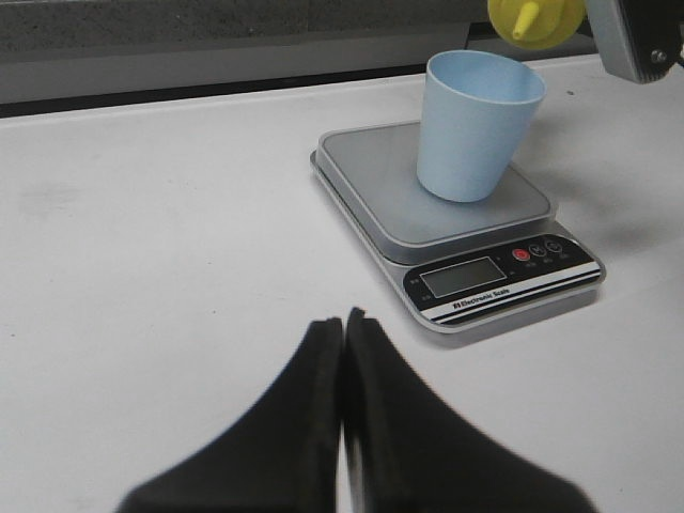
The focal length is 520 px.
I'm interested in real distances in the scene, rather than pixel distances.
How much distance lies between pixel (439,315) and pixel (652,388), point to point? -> Around 13.2 centimetres.
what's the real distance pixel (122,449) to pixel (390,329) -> Around 16.1 centimetres.
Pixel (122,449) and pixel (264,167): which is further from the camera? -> Pixel (264,167).
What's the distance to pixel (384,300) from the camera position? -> Around 34.3 centimetres.
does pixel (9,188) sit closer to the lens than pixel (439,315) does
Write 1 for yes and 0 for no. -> 0
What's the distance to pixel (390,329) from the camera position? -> Around 32.8 centimetres.
